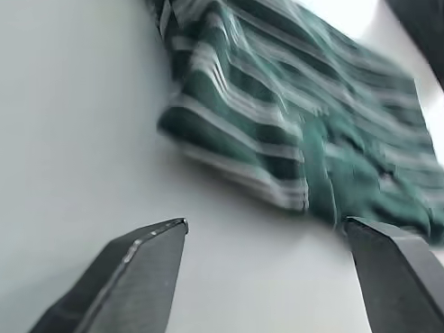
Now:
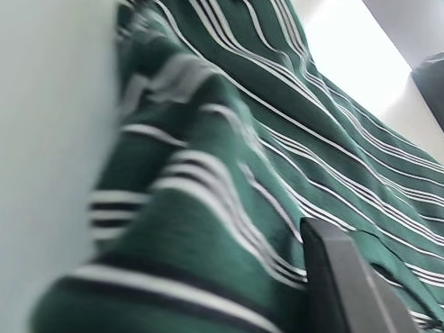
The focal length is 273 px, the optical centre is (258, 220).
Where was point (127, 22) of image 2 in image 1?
out of view
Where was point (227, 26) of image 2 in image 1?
out of view
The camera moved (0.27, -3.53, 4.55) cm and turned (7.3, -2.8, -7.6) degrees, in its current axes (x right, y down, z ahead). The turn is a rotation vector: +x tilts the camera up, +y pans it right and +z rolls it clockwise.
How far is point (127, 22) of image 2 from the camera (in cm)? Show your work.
Same point in image 1: out of view, so can't triangulate
Depth by eye ≈ 11.9 cm
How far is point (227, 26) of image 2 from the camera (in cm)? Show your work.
Same point in image 1: out of view, so can't triangulate
Depth by eye ≈ 15.2 cm
